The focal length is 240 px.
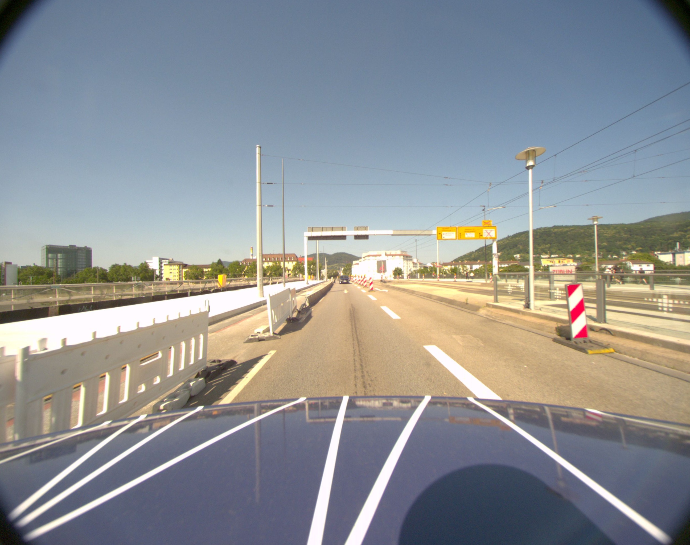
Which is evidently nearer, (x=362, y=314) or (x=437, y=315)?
(x=437, y=315)

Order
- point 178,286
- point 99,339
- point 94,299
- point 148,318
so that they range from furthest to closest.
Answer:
point 178,286 → point 94,299 → point 148,318 → point 99,339

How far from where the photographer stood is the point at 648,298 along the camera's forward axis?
35.2 ft

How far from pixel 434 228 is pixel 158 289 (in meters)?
34.1

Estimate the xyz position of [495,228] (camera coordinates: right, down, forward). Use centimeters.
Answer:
(2230, -698, 3624)

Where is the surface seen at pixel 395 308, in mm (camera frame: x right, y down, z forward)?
(2253, 1511, 11132)

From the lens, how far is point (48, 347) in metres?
5.41

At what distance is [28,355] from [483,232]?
4204cm

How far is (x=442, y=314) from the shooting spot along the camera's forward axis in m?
9.17

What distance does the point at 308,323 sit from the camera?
827cm

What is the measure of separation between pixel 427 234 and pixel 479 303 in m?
27.2

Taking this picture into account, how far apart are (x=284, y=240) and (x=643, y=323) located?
69.0ft

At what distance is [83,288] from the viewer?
995 cm

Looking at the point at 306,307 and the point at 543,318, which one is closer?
the point at 543,318

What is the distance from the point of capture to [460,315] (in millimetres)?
8853

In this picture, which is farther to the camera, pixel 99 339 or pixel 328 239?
pixel 328 239

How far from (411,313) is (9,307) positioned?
44.4ft

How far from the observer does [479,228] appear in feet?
119

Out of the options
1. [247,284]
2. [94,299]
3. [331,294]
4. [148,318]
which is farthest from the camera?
[247,284]

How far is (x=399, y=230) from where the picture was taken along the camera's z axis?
36.0 m

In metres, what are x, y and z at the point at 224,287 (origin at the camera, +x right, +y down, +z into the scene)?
(-10.44, 1.01, 20.70)

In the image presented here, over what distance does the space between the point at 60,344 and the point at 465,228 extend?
132 ft

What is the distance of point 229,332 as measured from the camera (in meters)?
7.35
